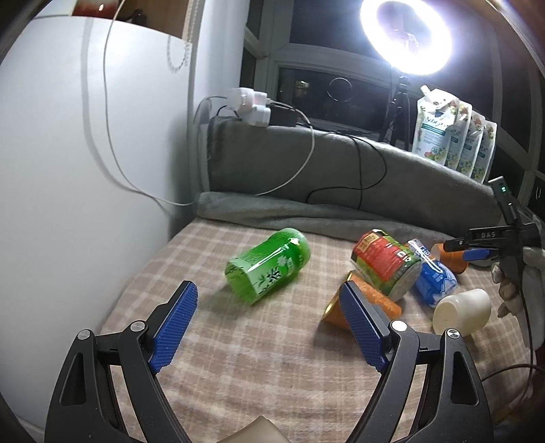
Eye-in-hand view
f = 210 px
Question: what's the real distance the checked cloth near (259,375) to the spot at (254,342)
[centimeters] Number only.
Answer: 4.2

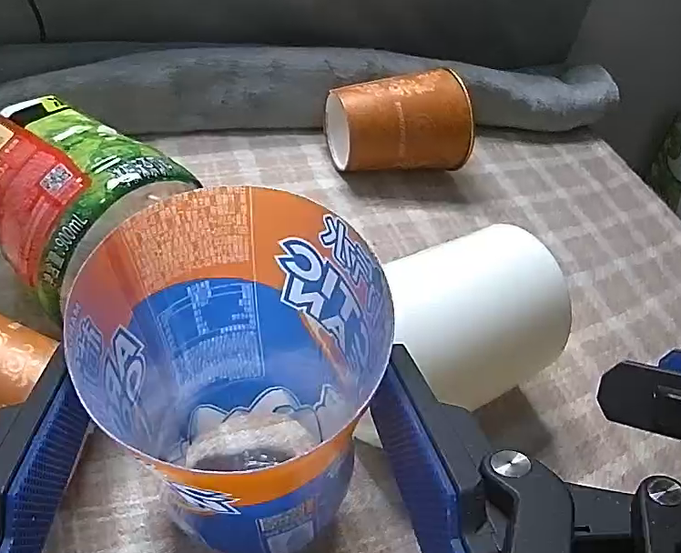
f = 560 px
Question: what's the real distance the cloth near (563,170) to the grey rolled blanket near (153,79)
[centimeters] Number only.
Answer: 33.1

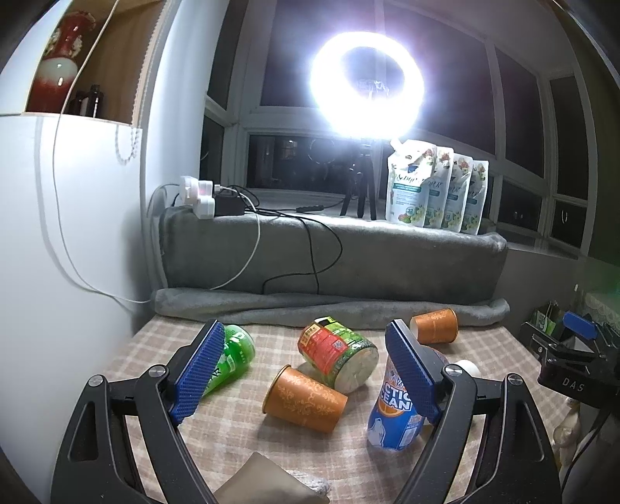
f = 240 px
Question: what's the real distance the red-and-green printed tub near (337,359) to the orange patterned paper cup near (304,399)
[centimeters] Number only.
Answer: 7.0

